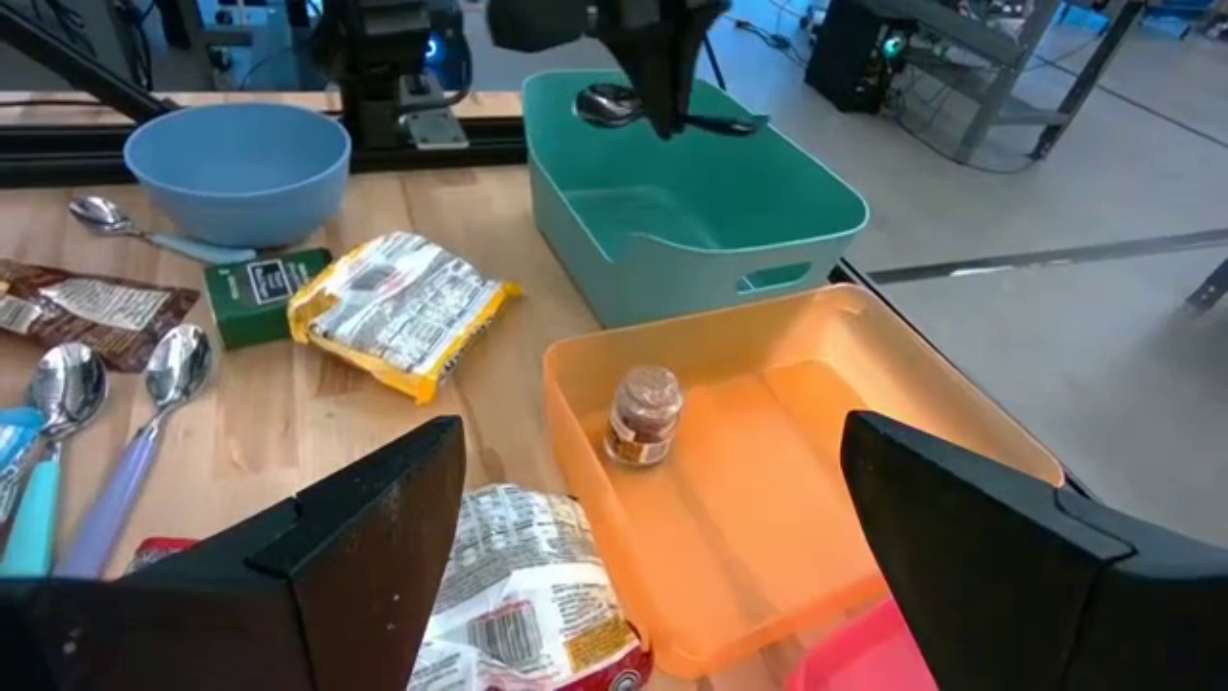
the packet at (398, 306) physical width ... 10.6 centimeters
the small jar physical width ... 3.8 centimeters
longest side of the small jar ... 6.4 centimeters
